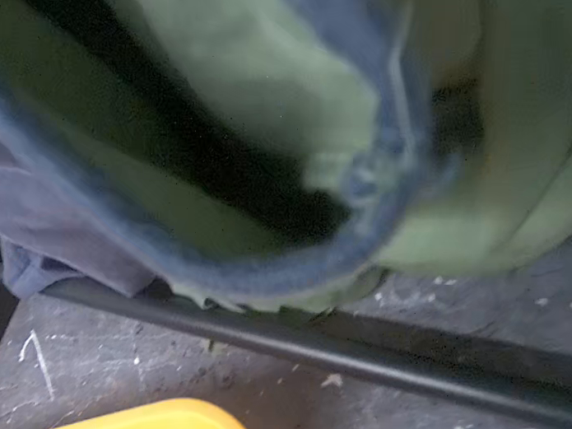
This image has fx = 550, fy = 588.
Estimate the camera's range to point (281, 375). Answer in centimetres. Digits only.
32.6

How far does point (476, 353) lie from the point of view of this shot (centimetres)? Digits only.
29.8

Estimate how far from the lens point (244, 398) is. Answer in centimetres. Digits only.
32.7

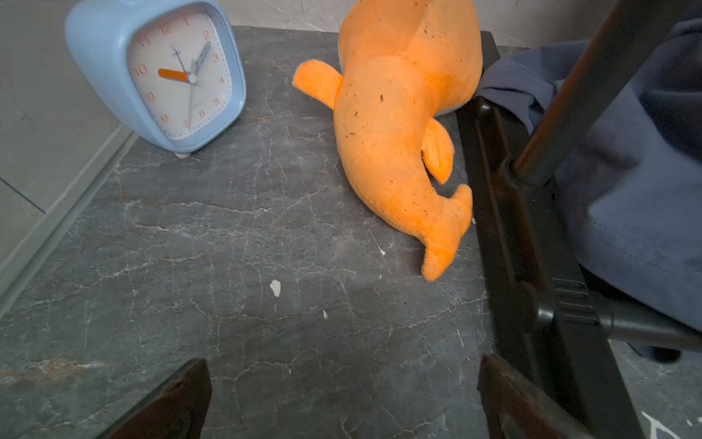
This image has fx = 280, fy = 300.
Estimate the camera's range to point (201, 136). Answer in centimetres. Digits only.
21.9

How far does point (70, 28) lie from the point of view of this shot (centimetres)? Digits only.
16.9

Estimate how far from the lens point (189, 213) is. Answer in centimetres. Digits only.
19.3

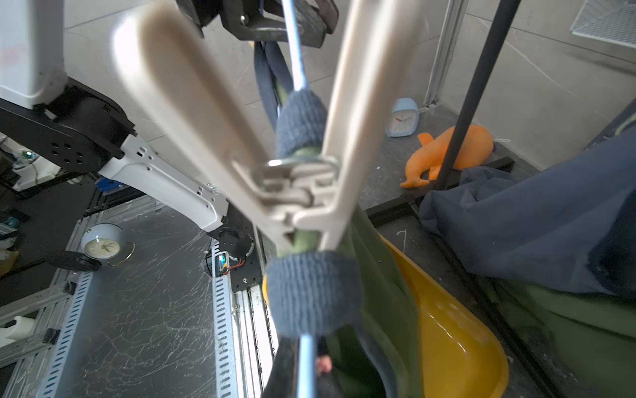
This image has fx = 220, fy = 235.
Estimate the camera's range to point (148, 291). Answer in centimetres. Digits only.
54.3

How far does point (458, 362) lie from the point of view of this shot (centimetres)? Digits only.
36.1

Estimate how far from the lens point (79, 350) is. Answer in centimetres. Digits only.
48.9

